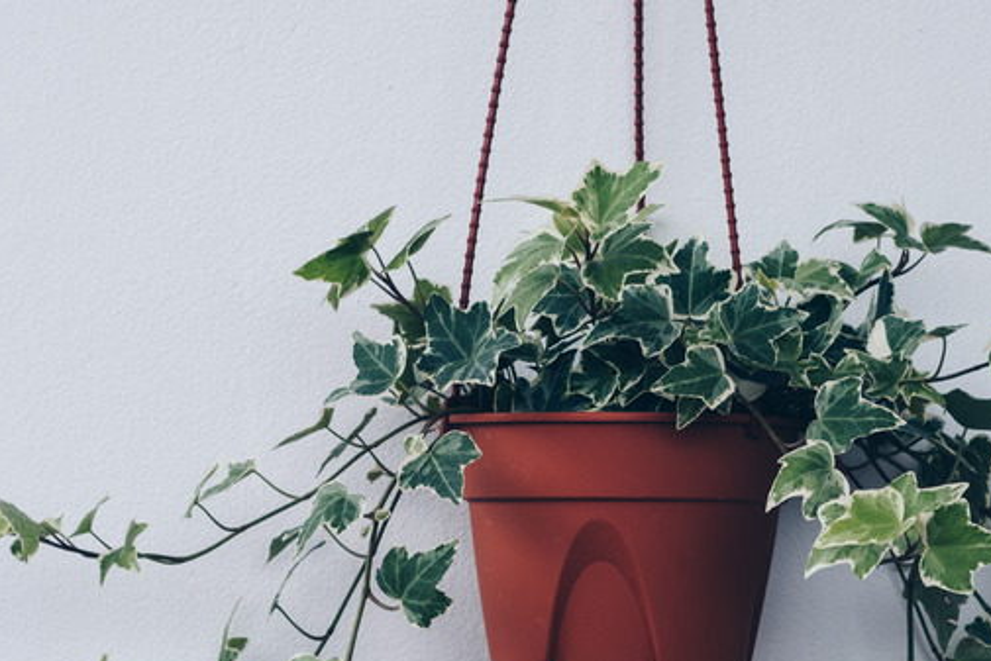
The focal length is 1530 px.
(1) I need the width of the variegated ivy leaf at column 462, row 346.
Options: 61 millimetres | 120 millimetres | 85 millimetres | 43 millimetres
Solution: 43 millimetres
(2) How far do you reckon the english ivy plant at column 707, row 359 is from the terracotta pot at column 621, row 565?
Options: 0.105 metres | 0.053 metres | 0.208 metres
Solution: 0.105 metres
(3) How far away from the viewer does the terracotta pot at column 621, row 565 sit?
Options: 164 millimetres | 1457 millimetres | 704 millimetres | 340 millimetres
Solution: 704 millimetres
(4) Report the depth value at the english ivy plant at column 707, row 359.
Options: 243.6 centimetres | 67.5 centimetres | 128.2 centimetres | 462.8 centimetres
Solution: 67.5 centimetres
